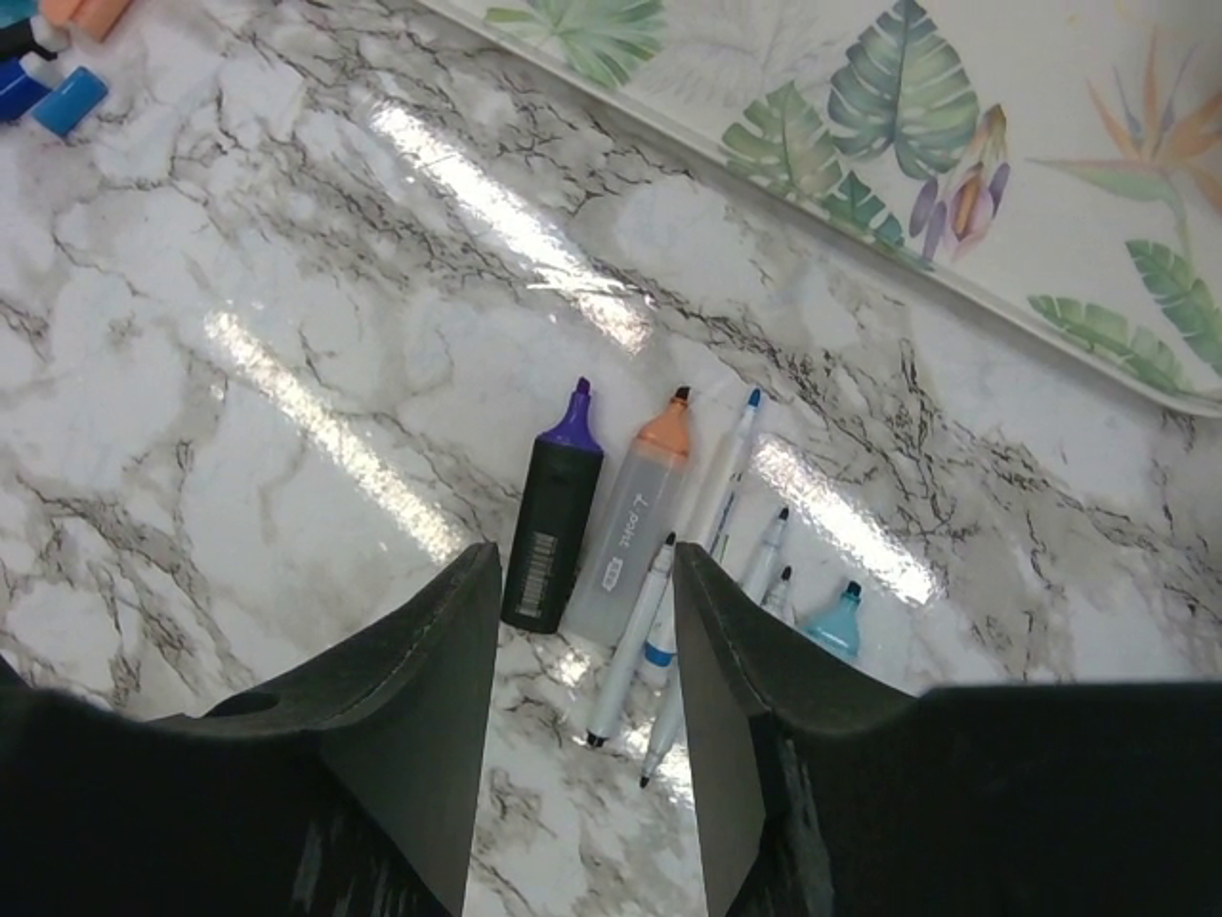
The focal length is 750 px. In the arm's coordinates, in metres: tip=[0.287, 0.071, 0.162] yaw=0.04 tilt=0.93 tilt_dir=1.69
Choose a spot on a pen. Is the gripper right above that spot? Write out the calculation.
Pen: at (608, 705)
Where the gripper would land: (635, 533)
Gap right in the picture ≈ -0.012 m
Gap up in the picture ≈ -0.067 m
Picture right, in the arm's axes = (cos(yaw), sin(yaw)) = (cos(0.04), sin(0.04)) = (0.999, 0.040)
Picture up, in the arm's axes = (-sin(yaw), cos(yaw)) = (-0.040, 0.999)
Move = gap right × picture right + gap up × picture up = -0.012 × (0.999, 0.040) + (-0.067) × (-0.040, 0.999) = (-0.009, -0.067) m
Goal = tip + move = (0.287, 0.071) + (-0.009, -0.067) = (0.278, 0.004) m
Distance to move = √((-0.009)² + (-0.067)²) = 0.068 m
Lined up (within 0.02 m)? 0.068 ≥ 0.02, so no
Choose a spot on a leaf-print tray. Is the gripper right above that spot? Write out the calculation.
Leaf-print tray: at (1024, 151)
Where the gripper would land: (635, 533)
Gap right in the picture ≈ 0.147 m
Gap up in the picture ≈ 0.142 m
Picture right, in the arm's axes = (cos(yaw), sin(yaw)) = (cos(0.04), sin(0.04)) = (0.999, 0.040)
Picture up, in the arm's axes = (-sin(yaw), cos(yaw)) = (-0.040, 0.999)
Move = gap right × picture right + gap up × picture up = 0.147 × (0.999, 0.040) + 0.142 × (-0.040, 0.999) = (0.141, 0.148) m
Goal = tip + move = (0.287, 0.071) + (0.141, 0.148) = (0.428, 0.219) m
Distance to move = √(0.141² + 0.148²) = 0.204 m
Lined up (within 0.02 m)? 0.204 ≥ 0.02, so no
